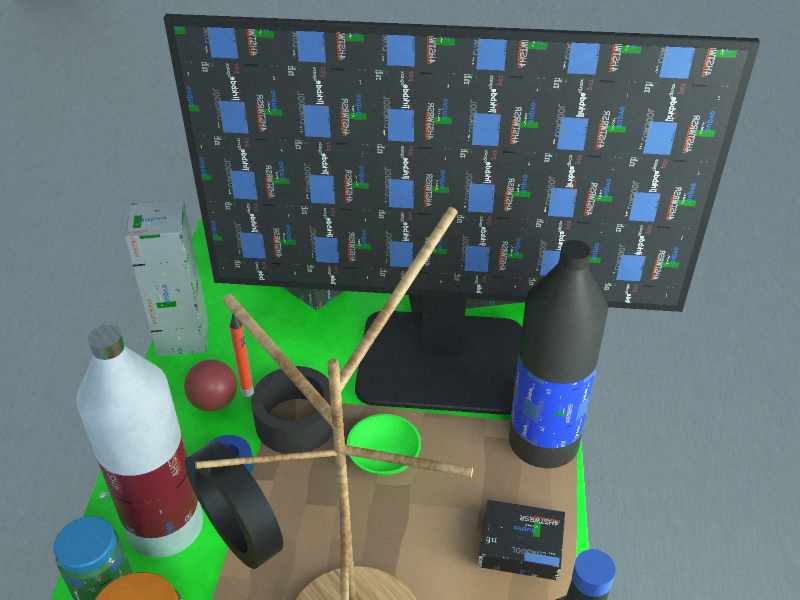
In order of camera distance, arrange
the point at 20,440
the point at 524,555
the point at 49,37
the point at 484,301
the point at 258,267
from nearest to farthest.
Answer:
the point at 524,555 < the point at 258,267 < the point at 484,301 < the point at 20,440 < the point at 49,37

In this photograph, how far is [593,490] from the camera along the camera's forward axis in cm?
195.1

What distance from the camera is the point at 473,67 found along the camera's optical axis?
0.938 m

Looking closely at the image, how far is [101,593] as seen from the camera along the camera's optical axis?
87.5 cm

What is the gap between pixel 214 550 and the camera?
1044mm

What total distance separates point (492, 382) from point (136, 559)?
48.7 centimetres

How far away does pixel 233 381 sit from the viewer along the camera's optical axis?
116.7 cm

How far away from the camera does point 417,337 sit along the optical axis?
4.171 ft

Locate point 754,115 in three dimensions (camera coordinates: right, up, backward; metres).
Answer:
(1.147, 0.597, -2.995)

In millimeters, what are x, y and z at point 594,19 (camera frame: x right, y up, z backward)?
(731, 1054, -3477)

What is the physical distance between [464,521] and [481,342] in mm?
280

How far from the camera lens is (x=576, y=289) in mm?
949

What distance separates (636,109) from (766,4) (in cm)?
300.7

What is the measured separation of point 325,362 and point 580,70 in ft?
1.745

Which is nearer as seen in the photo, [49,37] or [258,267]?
[258,267]

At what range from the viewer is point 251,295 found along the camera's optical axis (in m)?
1.348

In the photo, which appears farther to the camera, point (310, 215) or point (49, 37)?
point (49, 37)
